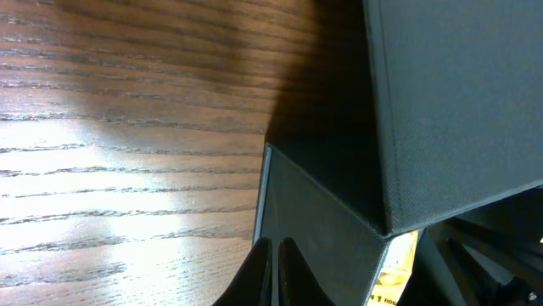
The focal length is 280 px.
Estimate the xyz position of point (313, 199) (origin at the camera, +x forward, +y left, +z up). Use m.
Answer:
(0.112, -0.016, -0.019)

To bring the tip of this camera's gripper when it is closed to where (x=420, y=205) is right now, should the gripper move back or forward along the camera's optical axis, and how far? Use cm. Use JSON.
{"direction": "back", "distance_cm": 1.8}

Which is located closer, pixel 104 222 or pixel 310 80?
pixel 104 222

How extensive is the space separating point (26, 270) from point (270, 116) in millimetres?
127

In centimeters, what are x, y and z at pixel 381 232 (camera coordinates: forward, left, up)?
(8.1, -3.2, -2.3)

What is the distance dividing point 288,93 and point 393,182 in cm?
8.1

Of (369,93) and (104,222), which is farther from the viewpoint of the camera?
(369,93)

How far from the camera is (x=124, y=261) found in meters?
0.137

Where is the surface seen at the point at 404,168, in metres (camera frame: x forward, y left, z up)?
(0.076, -0.036, -0.004)

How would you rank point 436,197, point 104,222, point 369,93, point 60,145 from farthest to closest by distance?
point 369,93 → point 104,222 → point 60,145 → point 436,197

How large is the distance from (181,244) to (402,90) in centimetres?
13.1

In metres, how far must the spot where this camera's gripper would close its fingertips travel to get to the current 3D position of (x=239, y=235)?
0.076

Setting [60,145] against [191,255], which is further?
[191,255]

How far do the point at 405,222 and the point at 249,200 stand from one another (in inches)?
3.82

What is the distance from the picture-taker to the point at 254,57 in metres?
0.125

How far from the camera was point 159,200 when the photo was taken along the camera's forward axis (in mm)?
132

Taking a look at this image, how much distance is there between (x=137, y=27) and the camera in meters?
0.099

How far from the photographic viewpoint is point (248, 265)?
71 mm

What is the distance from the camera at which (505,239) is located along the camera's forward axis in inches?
6.87

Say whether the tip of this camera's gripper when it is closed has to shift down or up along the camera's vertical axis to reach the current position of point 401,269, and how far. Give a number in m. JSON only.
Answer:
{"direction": "down", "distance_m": 0.046}

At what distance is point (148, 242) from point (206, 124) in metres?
0.068

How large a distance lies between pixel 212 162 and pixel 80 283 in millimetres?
85

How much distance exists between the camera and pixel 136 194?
0.125 m

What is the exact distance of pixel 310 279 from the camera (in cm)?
6.5

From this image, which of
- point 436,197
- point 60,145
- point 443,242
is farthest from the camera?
point 443,242

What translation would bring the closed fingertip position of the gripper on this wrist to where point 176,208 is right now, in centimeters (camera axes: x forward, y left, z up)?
(4.3, 4.8, 0.6)

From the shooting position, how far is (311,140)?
162mm
